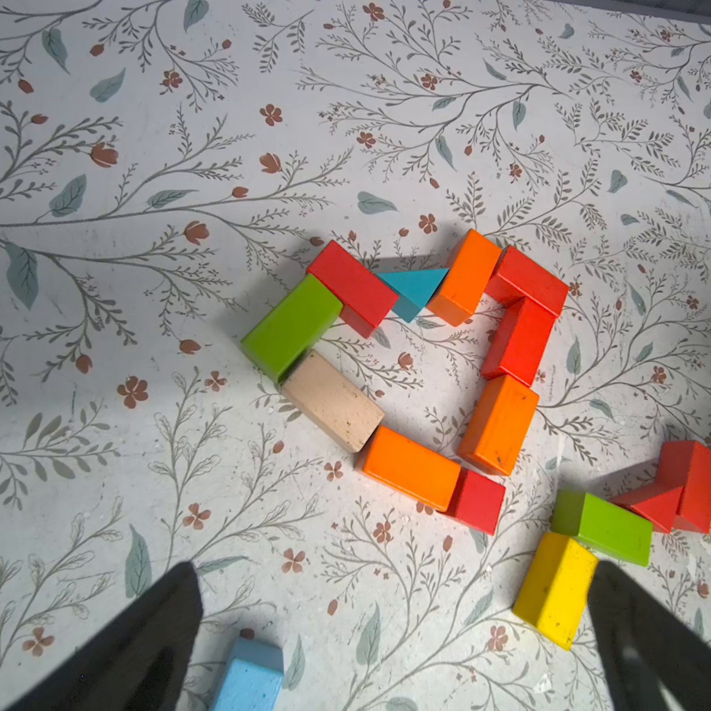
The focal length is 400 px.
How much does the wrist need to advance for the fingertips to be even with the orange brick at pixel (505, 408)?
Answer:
166 mm.
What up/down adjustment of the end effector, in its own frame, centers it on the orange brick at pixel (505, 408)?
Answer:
67 mm down.
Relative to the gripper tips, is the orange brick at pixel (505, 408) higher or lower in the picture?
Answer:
Higher.
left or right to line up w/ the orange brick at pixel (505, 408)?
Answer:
Right.
